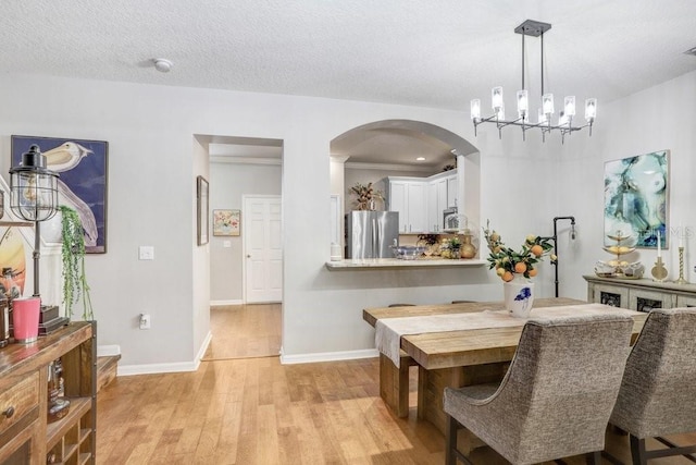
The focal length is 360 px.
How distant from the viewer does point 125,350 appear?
10.6 feet

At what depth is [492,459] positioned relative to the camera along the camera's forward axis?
2033 millimetres

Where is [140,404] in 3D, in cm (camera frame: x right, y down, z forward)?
(-152, 126, 267)

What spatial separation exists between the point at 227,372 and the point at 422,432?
1822mm

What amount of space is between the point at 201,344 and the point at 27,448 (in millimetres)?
2566

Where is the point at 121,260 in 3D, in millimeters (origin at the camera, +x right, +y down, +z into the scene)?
(-1998, 249, 3211)

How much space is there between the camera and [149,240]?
3264 mm

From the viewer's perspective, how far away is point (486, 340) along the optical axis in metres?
1.87

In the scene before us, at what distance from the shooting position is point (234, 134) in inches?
135

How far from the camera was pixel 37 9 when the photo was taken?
2146mm

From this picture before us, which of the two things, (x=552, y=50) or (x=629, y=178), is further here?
(x=629, y=178)

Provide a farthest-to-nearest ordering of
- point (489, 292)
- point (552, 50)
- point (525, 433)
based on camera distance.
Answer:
point (489, 292) > point (552, 50) > point (525, 433)

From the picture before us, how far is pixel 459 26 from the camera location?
2.34 metres

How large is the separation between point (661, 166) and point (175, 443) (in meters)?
4.37

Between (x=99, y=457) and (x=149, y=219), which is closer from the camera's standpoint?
(x=99, y=457)

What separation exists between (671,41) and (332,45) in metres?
2.37

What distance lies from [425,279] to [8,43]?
3.93 m

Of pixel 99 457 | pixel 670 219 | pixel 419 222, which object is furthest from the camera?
pixel 419 222

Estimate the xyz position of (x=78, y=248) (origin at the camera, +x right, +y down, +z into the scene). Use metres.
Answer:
(-2.03, 0.12, 2.75)

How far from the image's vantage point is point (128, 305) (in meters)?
3.23

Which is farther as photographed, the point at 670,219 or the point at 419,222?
the point at 419,222

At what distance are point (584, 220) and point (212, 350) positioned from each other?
14.0 ft

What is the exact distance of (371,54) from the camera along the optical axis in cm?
272
